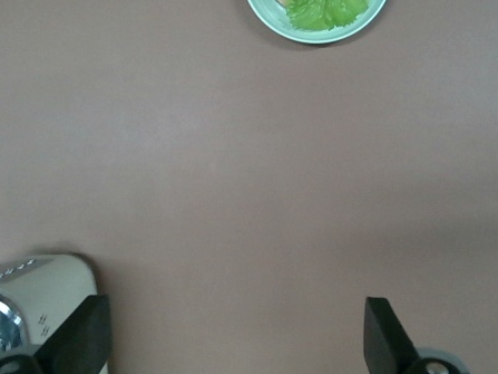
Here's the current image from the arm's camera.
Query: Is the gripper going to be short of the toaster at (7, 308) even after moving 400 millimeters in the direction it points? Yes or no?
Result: No
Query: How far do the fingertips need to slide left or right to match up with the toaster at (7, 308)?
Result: Roughly 10.0 inches to the left for the toaster at (7, 308).
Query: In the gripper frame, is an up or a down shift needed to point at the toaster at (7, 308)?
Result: For pointing at the toaster at (7, 308), the required vertical shift in the gripper's own frame is down.
